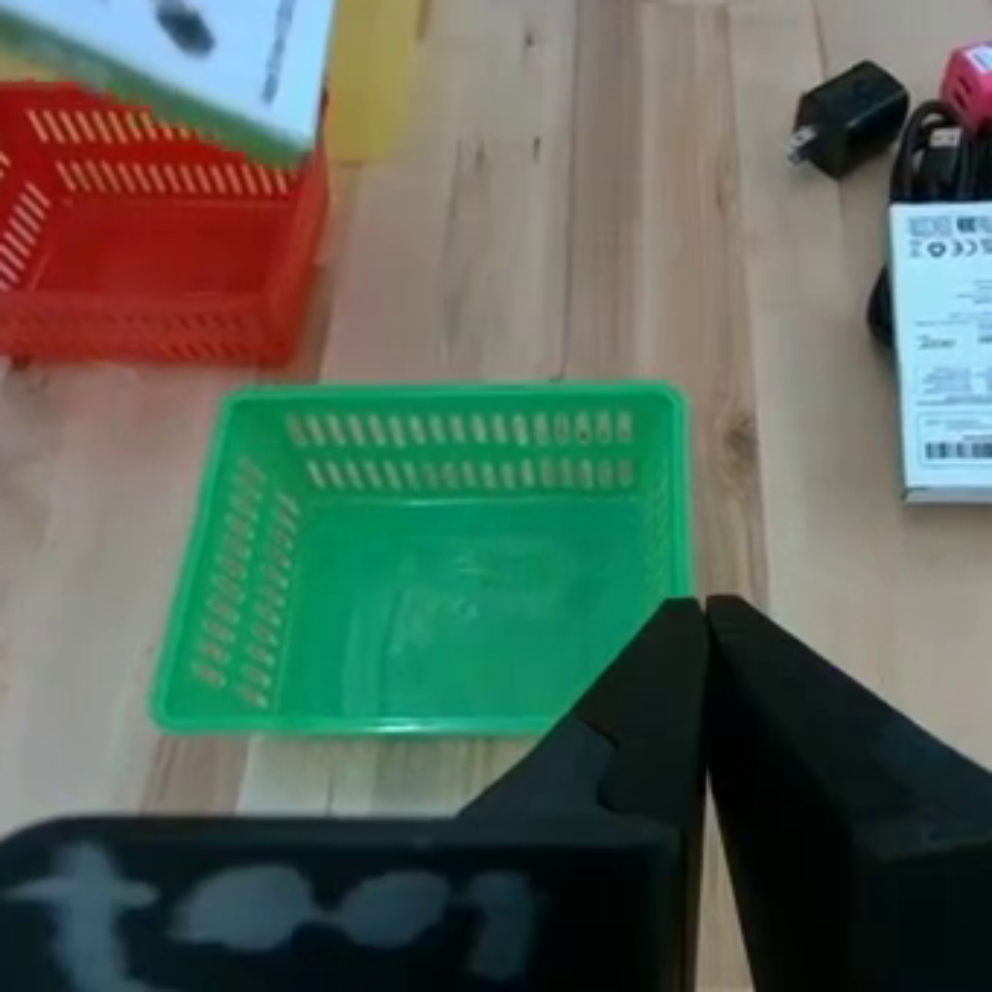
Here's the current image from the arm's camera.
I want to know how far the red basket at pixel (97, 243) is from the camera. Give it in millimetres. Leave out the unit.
413
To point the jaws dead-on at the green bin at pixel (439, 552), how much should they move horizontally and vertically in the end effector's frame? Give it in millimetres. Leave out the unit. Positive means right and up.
(-78, -87)
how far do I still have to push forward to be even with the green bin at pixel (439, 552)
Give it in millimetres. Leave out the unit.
215
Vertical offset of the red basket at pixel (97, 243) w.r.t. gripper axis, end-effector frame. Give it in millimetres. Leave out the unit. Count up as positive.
+11
